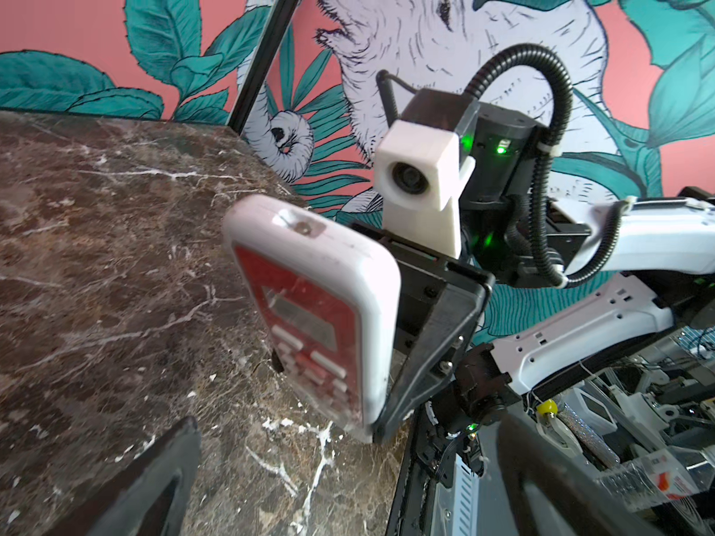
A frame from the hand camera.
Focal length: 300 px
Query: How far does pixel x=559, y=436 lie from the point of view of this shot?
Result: 70.6 centimeters
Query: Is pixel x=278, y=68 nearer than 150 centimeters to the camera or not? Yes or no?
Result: yes
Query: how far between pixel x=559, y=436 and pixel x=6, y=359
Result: 92.3 centimeters
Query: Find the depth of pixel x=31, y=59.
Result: 40.4 centimeters
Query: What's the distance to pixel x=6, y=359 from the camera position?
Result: 24.2 centimeters
